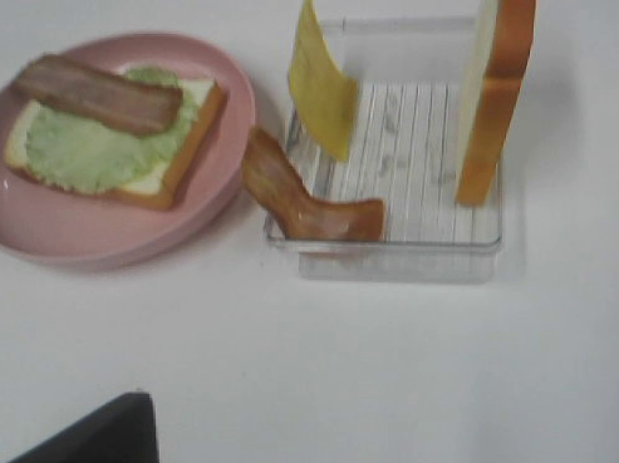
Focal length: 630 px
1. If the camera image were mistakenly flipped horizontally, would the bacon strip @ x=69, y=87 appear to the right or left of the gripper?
right
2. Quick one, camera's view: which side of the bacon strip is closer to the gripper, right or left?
right
